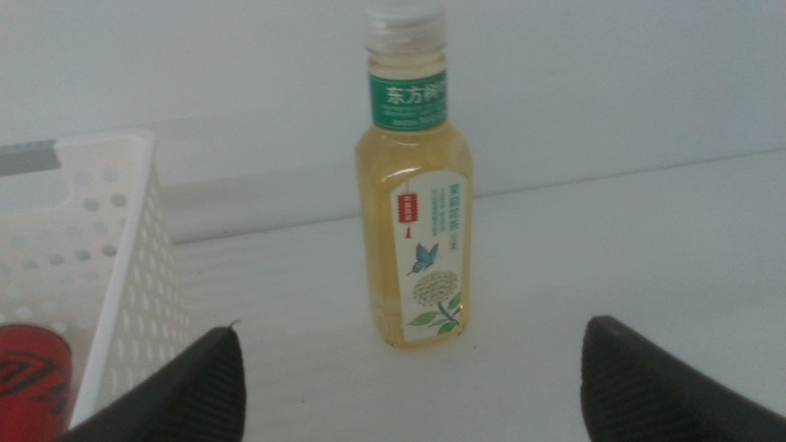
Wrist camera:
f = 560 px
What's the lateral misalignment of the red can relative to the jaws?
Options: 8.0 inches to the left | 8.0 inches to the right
8.0 inches to the left
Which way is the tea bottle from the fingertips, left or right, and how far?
0.4 inches to the right
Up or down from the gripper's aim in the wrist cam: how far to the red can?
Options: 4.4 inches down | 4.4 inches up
4.4 inches down
